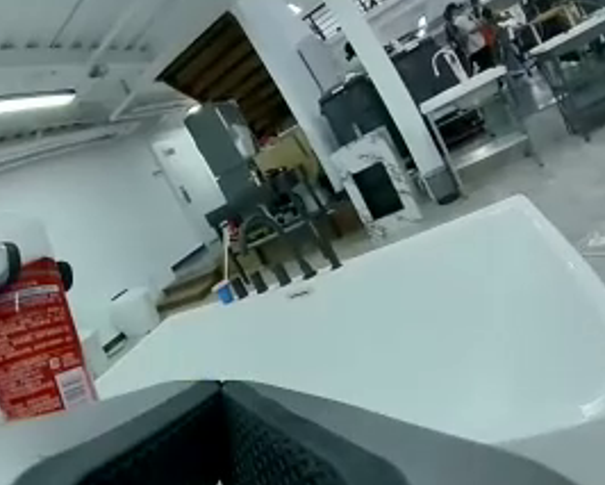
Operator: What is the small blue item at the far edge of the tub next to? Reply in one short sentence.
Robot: It is next to the dark faucet fixtures.
Operator: Of the two, the point at column 467, row 119 and the white bathtub at column 449, row 306, which is closest to the camera?
Robot: The white bathtub at column 449, row 306 is closer.
Operator: Estimate depth: the point at column 287, row 35.
Robot: I'd estimate 4.05 m.
Operator: When you look at this photo, can you tell me which of the two, the point at column 440, row 215 or the point at column 244, row 99, is positioned farther away from the camera that took it?
Robot: It would be the point at column 244, row 99.
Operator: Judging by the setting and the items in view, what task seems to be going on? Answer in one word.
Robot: Cleaning
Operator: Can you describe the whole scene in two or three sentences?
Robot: A gripper is in the foreground, facing a large white tub with dark faucet fixtures along its far edge. A red container with printed text and a barcode is at the left. Behind is a workshop-like room with white walls, a wooden staircase, tables and assorted equipment.
